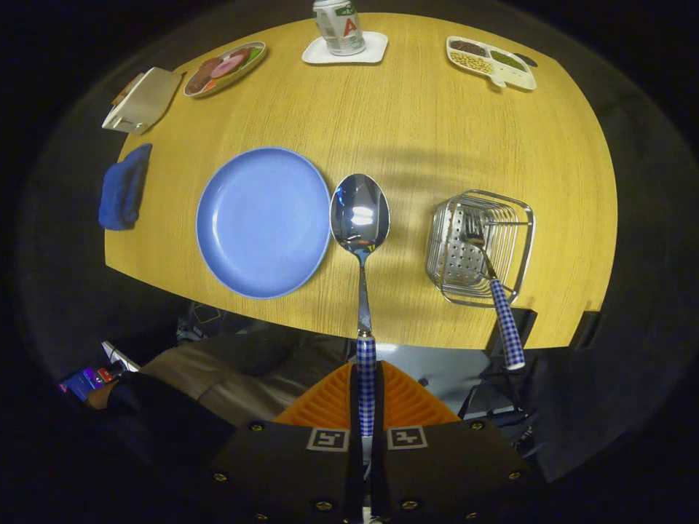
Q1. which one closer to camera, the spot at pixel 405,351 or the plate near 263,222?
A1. the plate near 263,222

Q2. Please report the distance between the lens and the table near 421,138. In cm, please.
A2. about 25.9 centimeters

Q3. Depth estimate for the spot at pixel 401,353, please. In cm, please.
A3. about 108.9 centimeters

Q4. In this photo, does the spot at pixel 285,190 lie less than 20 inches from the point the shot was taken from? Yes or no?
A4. yes

